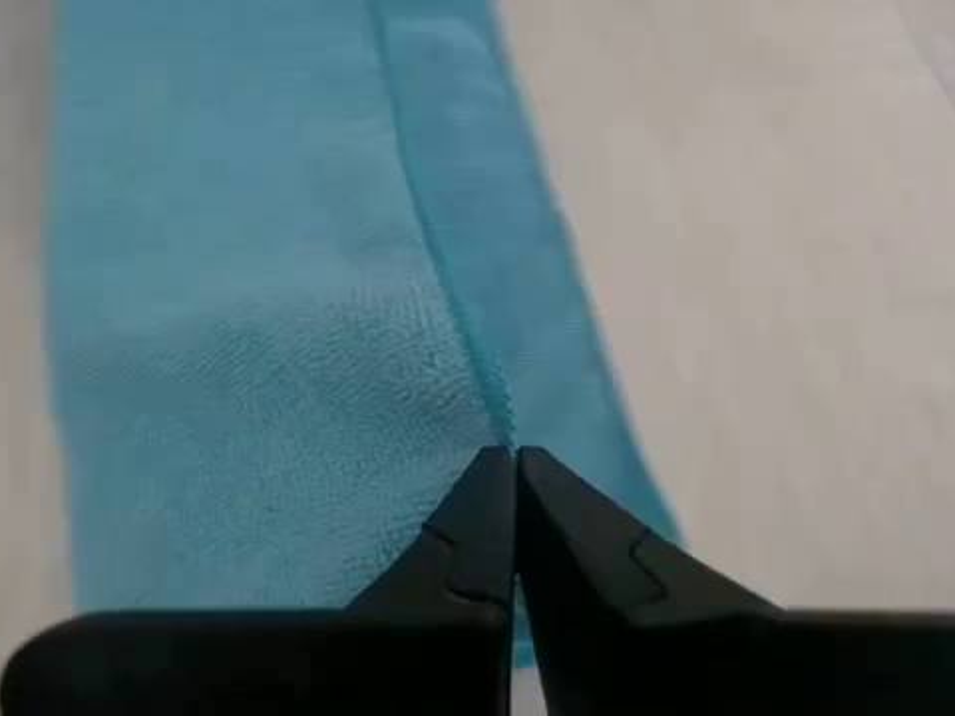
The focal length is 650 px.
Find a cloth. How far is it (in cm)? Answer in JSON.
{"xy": [323, 329], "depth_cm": 19.5}
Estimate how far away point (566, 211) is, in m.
0.24
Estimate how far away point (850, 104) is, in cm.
28.5
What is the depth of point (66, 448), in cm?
19.1
